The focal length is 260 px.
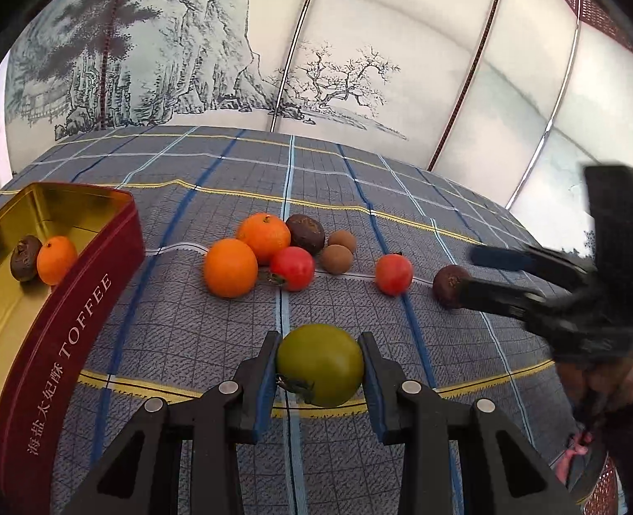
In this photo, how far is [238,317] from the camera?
153mm

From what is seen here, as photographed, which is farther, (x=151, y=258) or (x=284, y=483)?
(x=151, y=258)

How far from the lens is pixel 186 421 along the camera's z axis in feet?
0.19

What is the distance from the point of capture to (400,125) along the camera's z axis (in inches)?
25.04

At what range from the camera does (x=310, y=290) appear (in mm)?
186

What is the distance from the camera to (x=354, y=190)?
13.80 inches

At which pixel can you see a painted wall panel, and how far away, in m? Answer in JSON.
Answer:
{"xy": [322, 74], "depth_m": 0.530}

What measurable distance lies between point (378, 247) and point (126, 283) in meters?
0.23

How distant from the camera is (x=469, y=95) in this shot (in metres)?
0.56

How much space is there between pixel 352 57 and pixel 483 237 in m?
0.53

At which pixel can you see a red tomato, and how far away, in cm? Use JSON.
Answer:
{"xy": [292, 268], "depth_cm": 16.8}

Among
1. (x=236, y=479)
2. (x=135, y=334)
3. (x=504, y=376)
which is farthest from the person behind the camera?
(x=504, y=376)

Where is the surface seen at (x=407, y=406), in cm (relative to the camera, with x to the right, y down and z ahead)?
(2.8, 4.6, 6.6)

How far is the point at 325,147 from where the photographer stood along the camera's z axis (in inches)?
19.31

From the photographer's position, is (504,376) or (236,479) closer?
(236,479)

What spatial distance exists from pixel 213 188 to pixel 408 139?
0.62m

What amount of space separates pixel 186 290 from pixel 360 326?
0.399ft

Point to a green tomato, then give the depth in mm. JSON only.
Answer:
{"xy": [320, 365], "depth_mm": 89}

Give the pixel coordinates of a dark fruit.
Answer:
(25,258)

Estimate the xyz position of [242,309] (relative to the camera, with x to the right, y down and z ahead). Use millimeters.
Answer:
(-48, 33, 158)

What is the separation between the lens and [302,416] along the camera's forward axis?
0.379 feet
